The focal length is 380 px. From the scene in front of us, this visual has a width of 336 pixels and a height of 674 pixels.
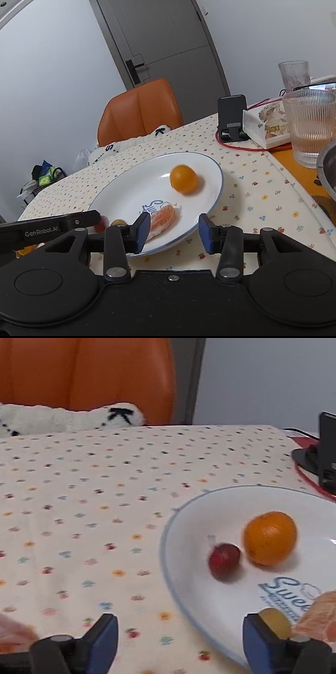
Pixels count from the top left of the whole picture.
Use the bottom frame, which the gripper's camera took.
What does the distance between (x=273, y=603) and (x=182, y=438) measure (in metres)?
0.306

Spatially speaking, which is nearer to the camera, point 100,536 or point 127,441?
point 100,536

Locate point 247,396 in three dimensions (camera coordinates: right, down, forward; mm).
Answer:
(318, -448, 1474)

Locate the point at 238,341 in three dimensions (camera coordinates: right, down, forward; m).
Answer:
(0.291, -0.701, 1.477)

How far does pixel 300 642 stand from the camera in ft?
0.327

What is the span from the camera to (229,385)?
1.576 m

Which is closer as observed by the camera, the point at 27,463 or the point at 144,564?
the point at 144,564

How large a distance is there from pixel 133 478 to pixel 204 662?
0.230 meters

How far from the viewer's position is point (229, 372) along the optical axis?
1.568m

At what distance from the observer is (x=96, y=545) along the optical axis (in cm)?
29.4

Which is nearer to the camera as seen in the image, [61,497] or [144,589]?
[144,589]

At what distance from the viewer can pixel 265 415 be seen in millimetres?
1379

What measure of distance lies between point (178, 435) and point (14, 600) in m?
0.344

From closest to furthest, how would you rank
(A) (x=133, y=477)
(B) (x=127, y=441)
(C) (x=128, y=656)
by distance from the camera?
(C) (x=128, y=656)
(A) (x=133, y=477)
(B) (x=127, y=441)

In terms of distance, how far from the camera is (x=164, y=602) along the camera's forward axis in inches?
9.88

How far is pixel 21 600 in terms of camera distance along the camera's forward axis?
0.235m

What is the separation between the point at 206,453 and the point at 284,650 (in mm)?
377

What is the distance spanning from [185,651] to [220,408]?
1565mm

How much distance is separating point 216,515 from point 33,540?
148mm

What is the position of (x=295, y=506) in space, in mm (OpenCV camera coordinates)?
(112, -1, 319)

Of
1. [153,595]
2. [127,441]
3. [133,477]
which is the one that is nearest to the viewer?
[153,595]

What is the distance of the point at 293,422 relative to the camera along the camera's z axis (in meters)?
1.239

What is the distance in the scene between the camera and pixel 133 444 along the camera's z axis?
0.470 m
